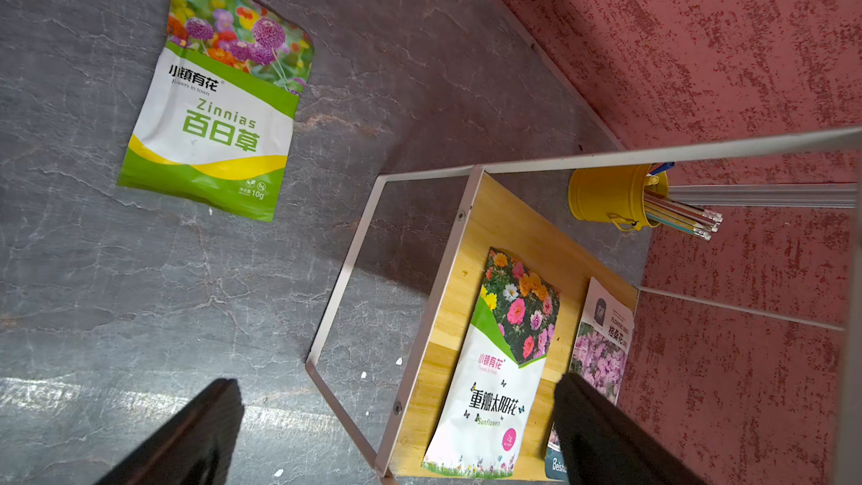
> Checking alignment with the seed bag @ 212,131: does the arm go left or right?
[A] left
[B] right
[A]
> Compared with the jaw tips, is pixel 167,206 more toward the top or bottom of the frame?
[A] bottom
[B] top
[B]
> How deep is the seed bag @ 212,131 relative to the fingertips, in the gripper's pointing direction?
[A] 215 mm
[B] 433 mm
[A]
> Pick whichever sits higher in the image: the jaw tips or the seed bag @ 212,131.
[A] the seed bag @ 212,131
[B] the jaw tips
[A]
